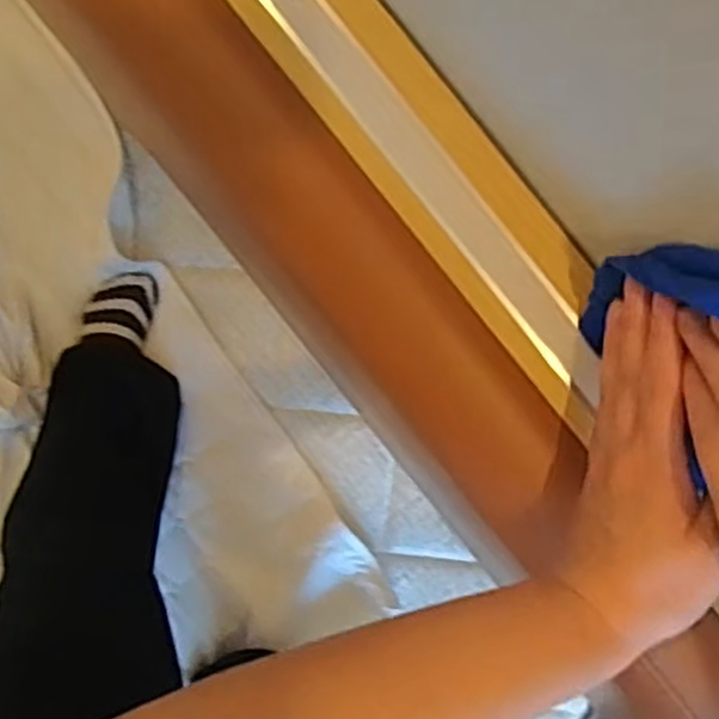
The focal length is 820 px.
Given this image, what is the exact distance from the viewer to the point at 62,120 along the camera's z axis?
1.06 m

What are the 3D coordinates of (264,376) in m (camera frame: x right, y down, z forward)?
(-0.129, 0.024, 1.082)

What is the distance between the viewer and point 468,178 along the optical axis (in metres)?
0.44

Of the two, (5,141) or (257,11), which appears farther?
(5,141)

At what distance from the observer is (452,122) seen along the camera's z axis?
1.454 feet

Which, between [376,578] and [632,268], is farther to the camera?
[376,578]

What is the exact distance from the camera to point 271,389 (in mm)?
1083

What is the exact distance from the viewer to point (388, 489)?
1.10 m

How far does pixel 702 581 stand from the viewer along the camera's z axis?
360 mm

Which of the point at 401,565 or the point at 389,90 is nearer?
the point at 389,90

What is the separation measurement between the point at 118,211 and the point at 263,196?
25.46 inches

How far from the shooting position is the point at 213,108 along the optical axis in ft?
1.54

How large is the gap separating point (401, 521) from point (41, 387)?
51.9 centimetres

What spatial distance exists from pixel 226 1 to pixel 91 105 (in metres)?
0.71

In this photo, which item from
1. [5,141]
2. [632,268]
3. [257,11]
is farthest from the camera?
[5,141]

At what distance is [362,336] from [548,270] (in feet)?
0.34

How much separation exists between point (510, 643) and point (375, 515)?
0.75m

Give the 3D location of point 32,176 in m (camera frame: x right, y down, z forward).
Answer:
(-0.439, -0.245, 1.066)

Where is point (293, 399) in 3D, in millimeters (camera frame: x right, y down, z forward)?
(-91, 54, 1086)

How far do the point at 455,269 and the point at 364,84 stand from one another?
10.9cm

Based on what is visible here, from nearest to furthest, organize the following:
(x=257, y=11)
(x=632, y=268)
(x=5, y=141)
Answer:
(x=632, y=268) < (x=257, y=11) < (x=5, y=141)

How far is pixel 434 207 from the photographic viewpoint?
44.5 centimetres

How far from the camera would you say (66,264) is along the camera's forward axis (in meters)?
1.09
